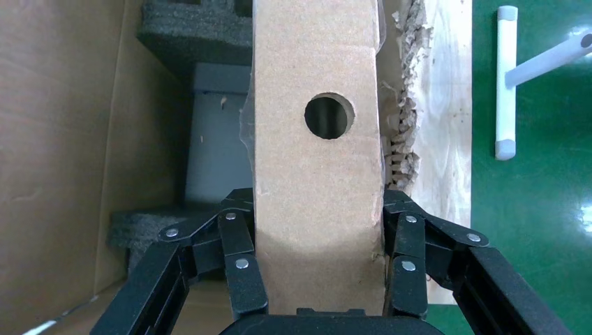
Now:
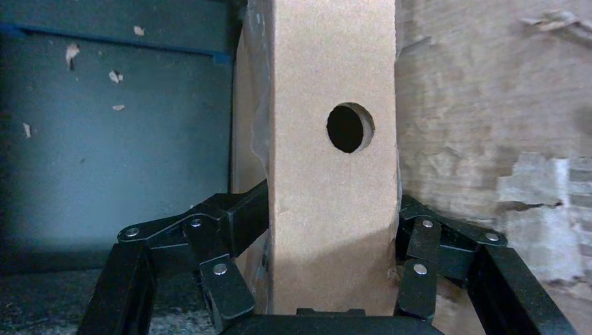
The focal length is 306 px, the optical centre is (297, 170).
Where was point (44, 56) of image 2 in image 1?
[211, 102]
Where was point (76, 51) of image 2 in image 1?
[225, 99]
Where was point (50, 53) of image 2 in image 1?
[214, 100]
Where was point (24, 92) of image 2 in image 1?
[201, 120]
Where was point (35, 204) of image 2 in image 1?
[199, 178]
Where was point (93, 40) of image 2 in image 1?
[236, 93]
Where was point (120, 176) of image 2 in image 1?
[241, 167]
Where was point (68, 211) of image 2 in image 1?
[214, 184]
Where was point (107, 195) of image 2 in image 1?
[234, 177]
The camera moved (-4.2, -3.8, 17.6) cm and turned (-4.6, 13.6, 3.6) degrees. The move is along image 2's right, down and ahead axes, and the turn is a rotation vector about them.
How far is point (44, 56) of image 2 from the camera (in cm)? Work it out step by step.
Match in image 1: (211, 102)
Lens distortion: small
With the camera's turn undone = (211, 102) rotated by (4.6, -13.6, -3.6) degrees = (117, 76)
Parallax in x = 117 - 44 = 73 px
Pixels from centre = 117 - 297 = -180 px
Depth = (focal length * move right - pixels from centre * move ahead) / parallax = (306 * (-4.2) - (-180) * 17.6) / 73 = (-1285.2 - (-3168)) / 73 = 1882.8 / 73 = 25.8 cm
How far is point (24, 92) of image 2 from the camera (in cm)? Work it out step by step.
Match in image 1: (201, 120)
Lens distortion: small
With the camera's turn undone = (201, 120) rotated by (4.6, -13.6, -3.6) degrees = (106, 96)
Parallax in x = 106 - 24 = 82 px
Pixels from centre = 106 - 297 = -191 px
Depth = (focal length * move right - pixels from centre * move ahead) / parallax = (306 * (-4.2) - (-191) * 17.6) / 82 = (-1285.2 - (-3361.6)) / 82 = 2076.4 / 82 = 25.3 cm
